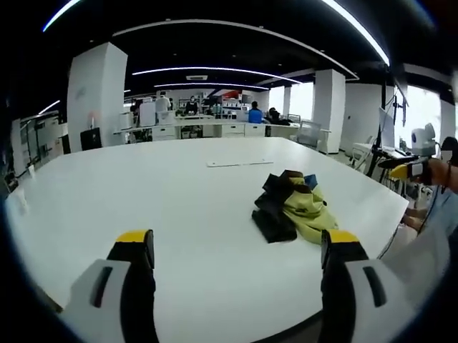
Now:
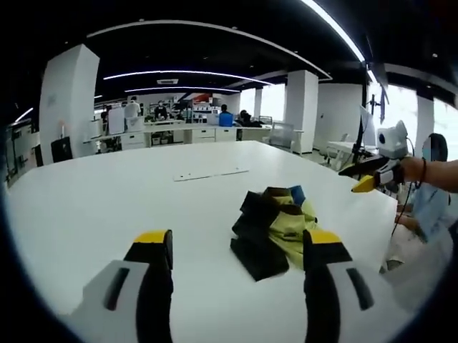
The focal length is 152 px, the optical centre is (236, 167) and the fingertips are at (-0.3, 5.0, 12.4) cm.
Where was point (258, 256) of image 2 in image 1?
[273, 224]
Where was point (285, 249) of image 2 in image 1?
[295, 222]
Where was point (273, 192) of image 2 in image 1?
[290, 174]
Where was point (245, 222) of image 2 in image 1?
[265, 198]
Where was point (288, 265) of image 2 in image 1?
[296, 235]
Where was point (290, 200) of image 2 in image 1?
[302, 181]
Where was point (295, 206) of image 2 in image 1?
[306, 186]
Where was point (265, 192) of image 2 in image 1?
[283, 174]
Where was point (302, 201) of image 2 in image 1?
[314, 186]
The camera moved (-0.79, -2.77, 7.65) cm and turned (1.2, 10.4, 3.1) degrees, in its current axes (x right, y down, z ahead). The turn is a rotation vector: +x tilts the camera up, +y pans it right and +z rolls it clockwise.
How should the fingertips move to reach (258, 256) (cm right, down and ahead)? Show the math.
Same point in image 1: (273, 224)
Lens distortion: too large to triangulate
Depth by eye: about 21.5 cm
Right of the camera: about 3.7 cm
Down from the camera: about 14.7 cm
From the fingertips = (right, down, depth) - fingertips = (3.7, 14.7, 21.5) - (-0.3, 5.0, 12.4) = (4.0, 9.7, 9.1) cm
Would closing now pinch that exact spot? no
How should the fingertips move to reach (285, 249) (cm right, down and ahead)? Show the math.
Same point in image 1: (295, 222)
Lens distortion: too large to triangulate
Depth by eye: about 23.2 cm
Right of the camera: about 8.8 cm
Down from the camera: about 14.6 cm
From the fingertips = (right, down, depth) - fingertips = (8.8, 14.6, 23.2) - (-0.3, 5.0, 12.4) = (9.1, 9.6, 10.8) cm
Would closing now pinch that exact spot? no
